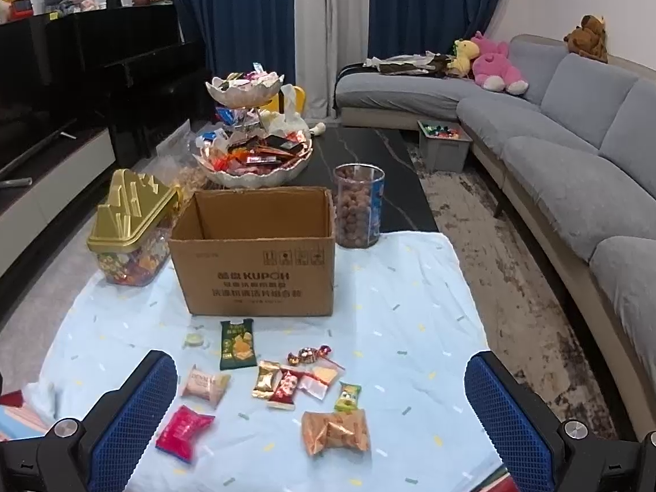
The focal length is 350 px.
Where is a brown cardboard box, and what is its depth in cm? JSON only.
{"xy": [250, 252], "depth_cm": 46.6}
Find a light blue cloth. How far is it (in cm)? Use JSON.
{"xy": [403, 328], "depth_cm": 52.4}
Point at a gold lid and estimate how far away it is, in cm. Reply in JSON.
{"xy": [138, 201], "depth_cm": 59.2}
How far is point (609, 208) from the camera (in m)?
0.800
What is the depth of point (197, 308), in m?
0.535
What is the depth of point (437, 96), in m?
1.906
